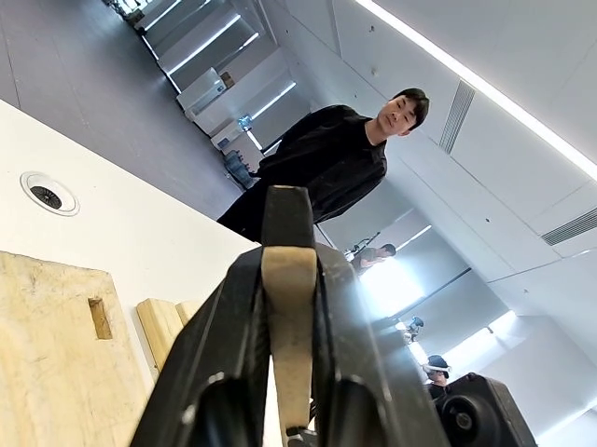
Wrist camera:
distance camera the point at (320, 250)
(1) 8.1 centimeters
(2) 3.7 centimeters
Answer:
1
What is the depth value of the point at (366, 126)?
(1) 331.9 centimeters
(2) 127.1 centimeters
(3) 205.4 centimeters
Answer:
2
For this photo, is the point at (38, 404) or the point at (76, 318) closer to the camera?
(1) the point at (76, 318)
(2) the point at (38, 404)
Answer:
2
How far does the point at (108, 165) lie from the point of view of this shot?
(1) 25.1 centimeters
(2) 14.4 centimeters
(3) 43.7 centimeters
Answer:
3
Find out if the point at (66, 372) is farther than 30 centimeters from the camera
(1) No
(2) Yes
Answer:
1
